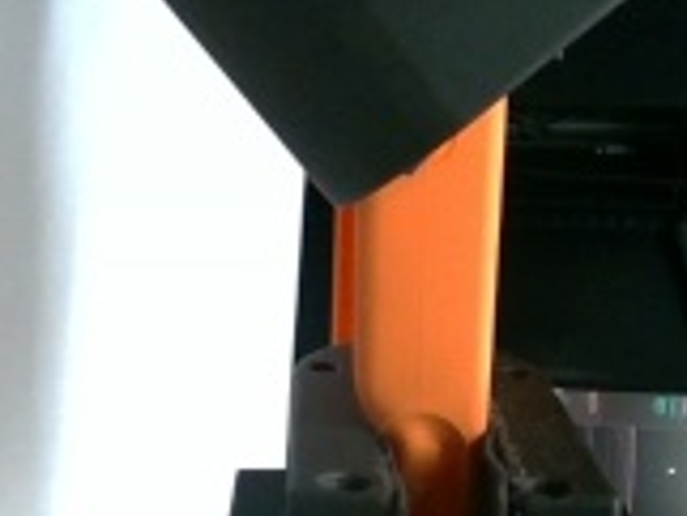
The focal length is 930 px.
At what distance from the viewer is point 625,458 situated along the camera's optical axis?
141.1 centimetres

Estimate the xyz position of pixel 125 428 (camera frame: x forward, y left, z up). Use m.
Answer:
(0.253, 0.060, -0.048)

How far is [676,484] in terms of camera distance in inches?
55.54

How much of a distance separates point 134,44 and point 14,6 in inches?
2.49

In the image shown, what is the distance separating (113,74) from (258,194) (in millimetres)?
146

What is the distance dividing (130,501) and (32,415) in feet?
0.214

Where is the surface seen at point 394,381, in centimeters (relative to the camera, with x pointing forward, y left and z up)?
(8.3, -0.5, -1.1)

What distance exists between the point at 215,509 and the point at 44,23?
191 mm

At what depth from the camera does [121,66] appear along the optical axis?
247mm

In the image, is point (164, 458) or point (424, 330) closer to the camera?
point (424, 330)

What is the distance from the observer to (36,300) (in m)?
0.202

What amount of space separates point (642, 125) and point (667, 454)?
21.72 inches

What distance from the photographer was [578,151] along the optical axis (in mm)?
1714

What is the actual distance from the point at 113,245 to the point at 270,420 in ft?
0.623

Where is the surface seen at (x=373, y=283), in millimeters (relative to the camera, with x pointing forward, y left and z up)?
(82, -3, -2)

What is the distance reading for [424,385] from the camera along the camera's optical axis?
8.3 centimetres

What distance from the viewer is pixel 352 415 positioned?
8.7 cm

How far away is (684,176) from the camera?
165.2 cm

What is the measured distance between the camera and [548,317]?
152.2cm
